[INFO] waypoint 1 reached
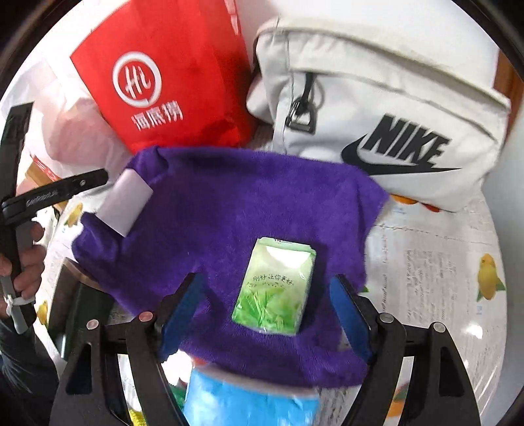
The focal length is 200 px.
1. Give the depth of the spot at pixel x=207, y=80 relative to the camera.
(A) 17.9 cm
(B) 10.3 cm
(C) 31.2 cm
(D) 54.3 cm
(A)
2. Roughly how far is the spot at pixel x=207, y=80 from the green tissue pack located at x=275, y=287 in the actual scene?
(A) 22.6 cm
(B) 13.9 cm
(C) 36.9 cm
(A)
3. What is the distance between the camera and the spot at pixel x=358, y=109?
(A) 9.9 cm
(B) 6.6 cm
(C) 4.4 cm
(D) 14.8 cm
(D)
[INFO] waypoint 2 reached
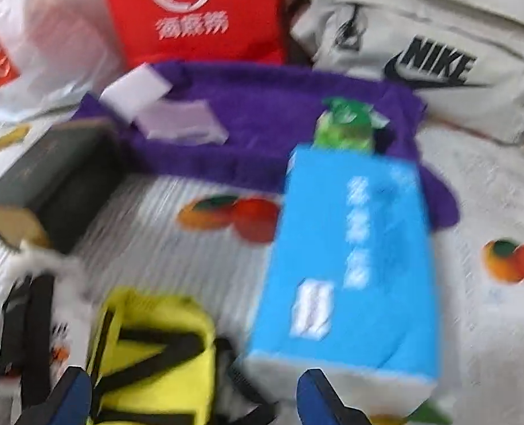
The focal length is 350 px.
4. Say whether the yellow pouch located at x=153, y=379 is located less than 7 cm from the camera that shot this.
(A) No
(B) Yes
(A)
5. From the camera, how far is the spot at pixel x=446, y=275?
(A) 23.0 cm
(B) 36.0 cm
(A)
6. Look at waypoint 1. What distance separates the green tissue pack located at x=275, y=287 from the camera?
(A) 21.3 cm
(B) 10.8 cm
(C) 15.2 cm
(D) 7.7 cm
(C)
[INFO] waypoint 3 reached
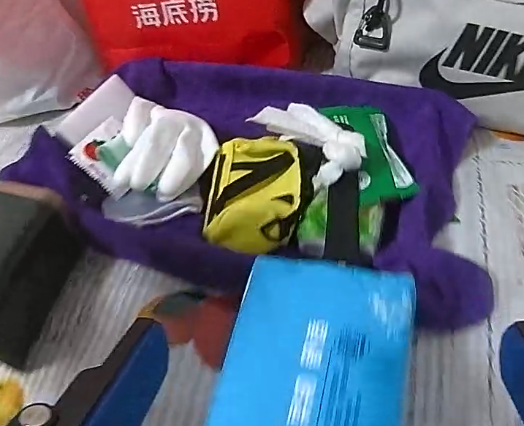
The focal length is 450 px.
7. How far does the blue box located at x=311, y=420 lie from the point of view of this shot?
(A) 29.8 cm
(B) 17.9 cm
(B)
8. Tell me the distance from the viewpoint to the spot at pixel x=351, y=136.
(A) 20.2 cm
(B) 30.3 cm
(B)
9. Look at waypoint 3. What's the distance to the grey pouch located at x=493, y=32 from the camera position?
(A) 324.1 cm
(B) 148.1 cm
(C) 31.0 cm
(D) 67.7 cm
(C)
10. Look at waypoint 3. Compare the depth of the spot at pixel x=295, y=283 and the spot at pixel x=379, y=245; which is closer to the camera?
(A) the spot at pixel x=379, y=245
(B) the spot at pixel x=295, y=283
(B)
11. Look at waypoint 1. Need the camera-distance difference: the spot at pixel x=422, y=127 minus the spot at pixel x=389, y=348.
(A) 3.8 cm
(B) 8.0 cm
(B)
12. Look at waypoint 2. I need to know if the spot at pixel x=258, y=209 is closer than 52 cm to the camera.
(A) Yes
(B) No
(A)
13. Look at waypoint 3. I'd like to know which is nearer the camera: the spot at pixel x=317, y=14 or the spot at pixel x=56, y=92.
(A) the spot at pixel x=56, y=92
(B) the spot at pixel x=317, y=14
(B)
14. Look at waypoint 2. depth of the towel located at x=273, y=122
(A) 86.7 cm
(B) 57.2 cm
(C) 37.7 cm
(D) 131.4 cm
(C)
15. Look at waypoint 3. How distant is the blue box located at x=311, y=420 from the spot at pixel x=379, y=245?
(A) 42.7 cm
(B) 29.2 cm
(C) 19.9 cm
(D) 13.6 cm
(D)
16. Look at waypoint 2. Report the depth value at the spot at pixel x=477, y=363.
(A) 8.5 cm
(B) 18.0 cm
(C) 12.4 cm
(B)
